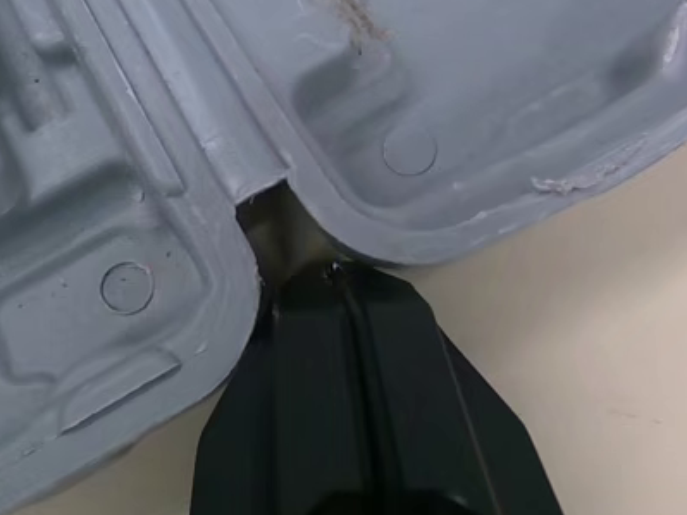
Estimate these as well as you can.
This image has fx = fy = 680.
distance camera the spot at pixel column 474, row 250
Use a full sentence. The distance between the camera and the spot at pixel column 474, row 250 comes out to 8.3 cm.
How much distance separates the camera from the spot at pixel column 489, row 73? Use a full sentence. From the viewpoint of this photo, the spot at pixel column 489, row 73 is 10.6 cm away.
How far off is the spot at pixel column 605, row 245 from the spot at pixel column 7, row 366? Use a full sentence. The segment joining the spot at pixel column 7, row 366 and the spot at pixel column 605, row 245 has a length of 9.2 cm.
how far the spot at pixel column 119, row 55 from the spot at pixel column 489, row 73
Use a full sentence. The vector from the spot at pixel column 119, row 55 to the spot at pixel column 489, row 73 has a length of 5.6 cm.
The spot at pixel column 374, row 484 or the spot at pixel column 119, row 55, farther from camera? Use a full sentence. Depth comparison of the spot at pixel column 374, row 484 and the spot at pixel column 119, row 55: the farther is the spot at pixel column 119, row 55.
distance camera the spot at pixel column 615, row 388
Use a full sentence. The estimated depth of the spot at pixel column 615, row 388 from the camera is 10.7 cm.
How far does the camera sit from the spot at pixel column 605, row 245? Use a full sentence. Measured from the camera, the spot at pixel column 605, row 245 is 11.2 cm away.
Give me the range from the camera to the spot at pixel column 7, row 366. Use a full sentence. The camera sees the spot at pixel column 7, row 366 at a depth of 9.2 cm.
